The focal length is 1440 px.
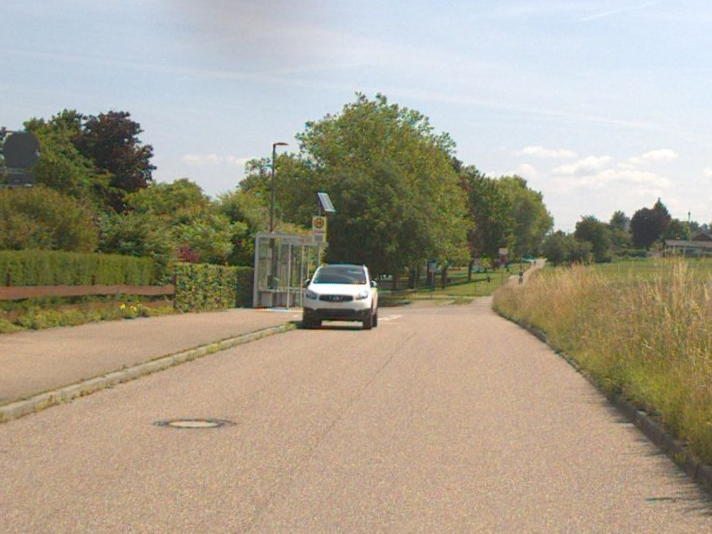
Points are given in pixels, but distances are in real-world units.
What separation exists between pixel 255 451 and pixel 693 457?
362 cm

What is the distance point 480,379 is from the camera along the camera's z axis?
19.8 meters

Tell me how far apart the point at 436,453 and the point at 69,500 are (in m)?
3.48

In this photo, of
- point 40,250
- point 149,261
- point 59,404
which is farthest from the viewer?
point 149,261

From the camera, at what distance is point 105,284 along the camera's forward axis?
32974 mm

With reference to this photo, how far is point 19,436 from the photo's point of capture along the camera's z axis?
42.4ft

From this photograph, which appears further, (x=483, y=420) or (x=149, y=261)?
(x=149, y=261)

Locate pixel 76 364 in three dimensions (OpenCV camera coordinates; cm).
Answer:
(-371, 125, 1980)

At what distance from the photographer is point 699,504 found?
30.7 feet

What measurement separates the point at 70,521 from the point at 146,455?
3.03 meters

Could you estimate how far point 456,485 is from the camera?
33.5 feet

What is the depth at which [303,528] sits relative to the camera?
851 cm

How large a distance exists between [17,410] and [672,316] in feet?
21.1

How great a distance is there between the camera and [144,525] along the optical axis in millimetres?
8792

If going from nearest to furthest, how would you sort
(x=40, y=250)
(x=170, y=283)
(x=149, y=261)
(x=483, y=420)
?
(x=483, y=420) < (x=40, y=250) < (x=149, y=261) < (x=170, y=283)

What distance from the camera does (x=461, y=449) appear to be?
39.8 ft

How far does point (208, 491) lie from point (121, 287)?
23.3 m

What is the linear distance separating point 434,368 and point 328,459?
1070 centimetres

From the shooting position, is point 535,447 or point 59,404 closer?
point 535,447

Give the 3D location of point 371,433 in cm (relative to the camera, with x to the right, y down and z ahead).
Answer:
(15, 145, 1332)

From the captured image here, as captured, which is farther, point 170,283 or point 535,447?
point 170,283

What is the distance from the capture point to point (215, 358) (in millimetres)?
23769

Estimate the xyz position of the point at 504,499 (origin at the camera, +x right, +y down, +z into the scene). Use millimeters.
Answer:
(987, 1482, 9615)
